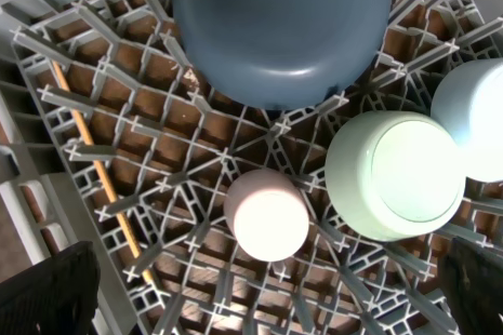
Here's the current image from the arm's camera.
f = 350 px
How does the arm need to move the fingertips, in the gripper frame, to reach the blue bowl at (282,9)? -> Right by 1.4 cm, up by 5.2 cm, forward by 22.7 cm
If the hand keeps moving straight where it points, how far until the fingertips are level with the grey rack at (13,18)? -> 27.4 cm
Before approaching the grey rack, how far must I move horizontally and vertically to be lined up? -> Left by 23.9 cm, up by 4.1 cm
